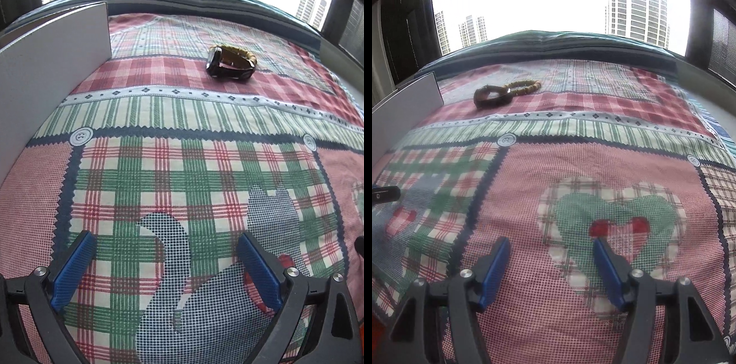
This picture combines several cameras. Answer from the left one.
1. Estimate the true distance between the checked patchwork cloth at x=167, y=169 and the spot at x=22, y=268.
The checked patchwork cloth at x=167, y=169 and the spot at x=22, y=268 sit about 13.7 cm from each other.
2. Estimate the true distance between the dark wristwatch at x=229, y=64 and the spot at x=133, y=119.
The dark wristwatch at x=229, y=64 and the spot at x=133, y=119 sit about 19.6 cm from each other.
3. Estimate the true distance between the spot at x=188, y=195 and the spot at x=264, y=252.
The spot at x=188, y=195 and the spot at x=264, y=252 sit about 6.6 cm from each other.
4. Estimate the true distance between the spot at x=75, y=121 and the spot at x=205, y=111.
The spot at x=75, y=121 and the spot at x=205, y=111 sit about 13.1 cm from each other.
5. Of the spot at x=22, y=268 and the dark wristwatch at x=229, y=64, which has the smaller depth?
Looking at the spot at x=22, y=268 and the dark wristwatch at x=229, y=64, the camera sits closer to the spot at x=22, y=268.
6. How far away from the viewer does the checked patchwork cloth at x=167, y=169 sit?
The checked patchwork cloth at x=167, y=169 lies at roughly 13.7 cm from the camera.
7. Say how much deeper the spot at x=188, y=195 sits than the spot at x=264, y=252.
The depth gap between the spot at x=264, y=252 and the farther spot at x=188, y=195 is 4.3 cm.
